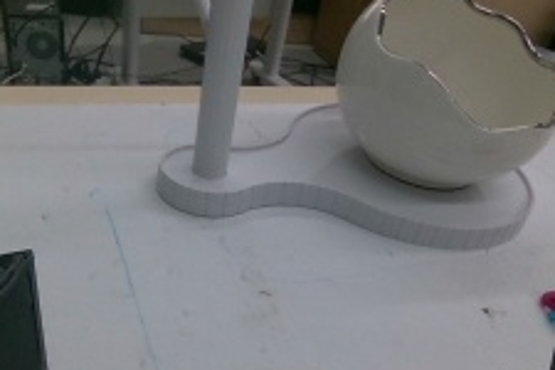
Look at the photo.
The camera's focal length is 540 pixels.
the white bowl at (464, 53) width across: 12.7 cm
sensor-to-white rod at (210, 127) distance: 29.0 cm
